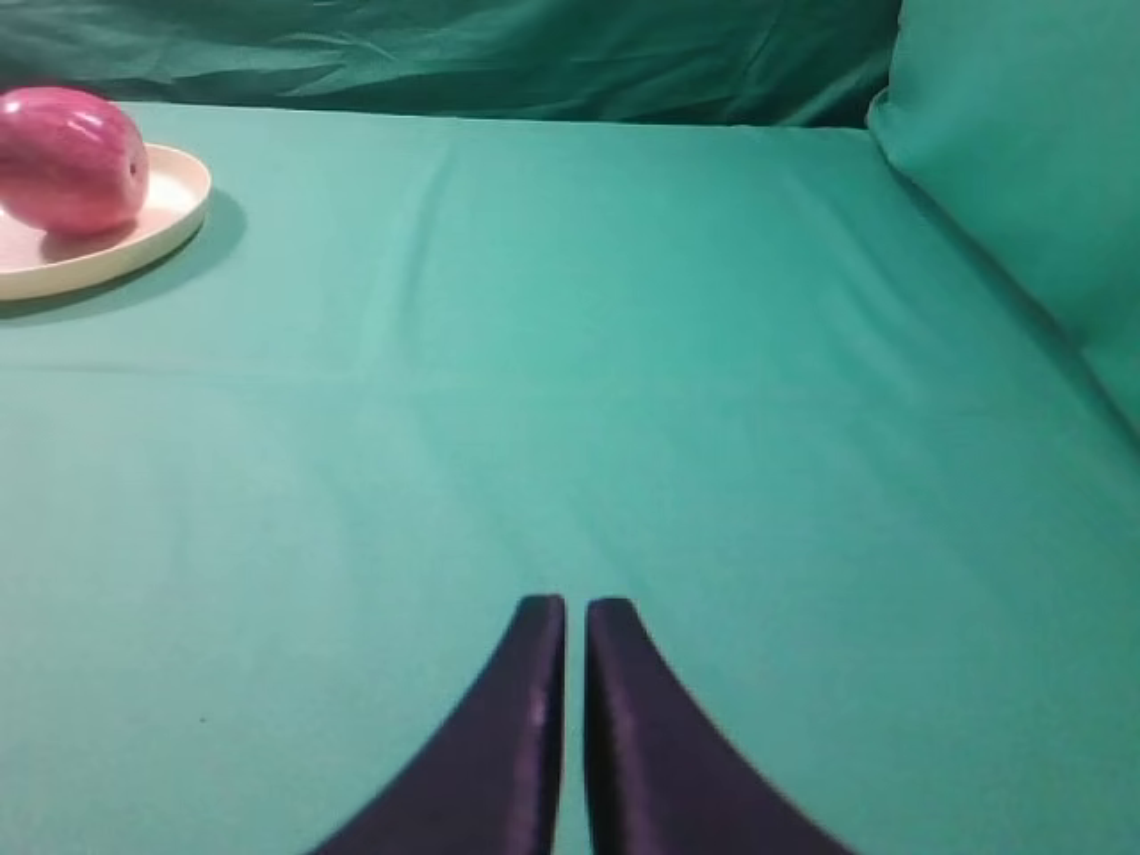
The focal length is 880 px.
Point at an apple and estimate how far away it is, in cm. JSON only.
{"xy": [73, 152], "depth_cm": 45.1}
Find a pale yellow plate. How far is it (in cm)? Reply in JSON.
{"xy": [41, 266], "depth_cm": 47.1}
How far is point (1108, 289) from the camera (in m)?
0.38
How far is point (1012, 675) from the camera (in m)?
0.28
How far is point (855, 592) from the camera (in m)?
0.30
